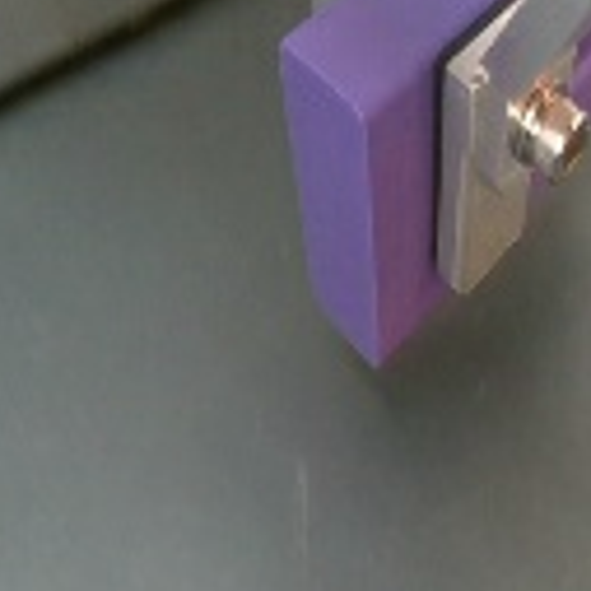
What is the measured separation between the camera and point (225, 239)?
0.193 metres

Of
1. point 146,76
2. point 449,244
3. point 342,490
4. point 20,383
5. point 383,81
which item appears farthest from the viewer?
point 146,76

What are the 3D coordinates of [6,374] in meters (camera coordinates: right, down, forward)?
(-0.065, 0.014, 0.176)

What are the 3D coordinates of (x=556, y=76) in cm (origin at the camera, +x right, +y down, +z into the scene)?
(4.0, -2.5, 10.7)

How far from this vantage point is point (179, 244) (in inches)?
7.63

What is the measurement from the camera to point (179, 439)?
16.2 centimetres

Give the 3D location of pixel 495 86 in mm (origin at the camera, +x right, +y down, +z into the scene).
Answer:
(31, -24, 109)

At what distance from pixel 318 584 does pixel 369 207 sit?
0.058 meters

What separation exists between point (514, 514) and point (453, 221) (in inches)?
1.99

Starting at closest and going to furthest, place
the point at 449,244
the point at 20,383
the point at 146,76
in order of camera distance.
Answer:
the point at 449,244 → the point at 20,383 → the point at 146,76

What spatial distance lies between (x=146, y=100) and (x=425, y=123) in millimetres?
128

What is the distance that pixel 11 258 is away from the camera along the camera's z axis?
0.641ft

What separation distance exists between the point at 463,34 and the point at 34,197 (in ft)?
0.439

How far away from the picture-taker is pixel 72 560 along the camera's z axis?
149mm

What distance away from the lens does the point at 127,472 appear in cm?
15.9

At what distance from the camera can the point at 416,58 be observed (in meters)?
0.113

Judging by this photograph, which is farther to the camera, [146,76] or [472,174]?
[146,76]

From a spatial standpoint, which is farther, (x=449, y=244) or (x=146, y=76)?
(x=146, y=76)

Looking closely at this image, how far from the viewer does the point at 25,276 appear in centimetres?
19.2

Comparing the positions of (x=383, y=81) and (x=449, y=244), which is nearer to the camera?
(x=383, y=81)

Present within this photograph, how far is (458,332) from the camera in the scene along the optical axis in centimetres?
17.1

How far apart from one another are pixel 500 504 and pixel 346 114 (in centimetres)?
7.2
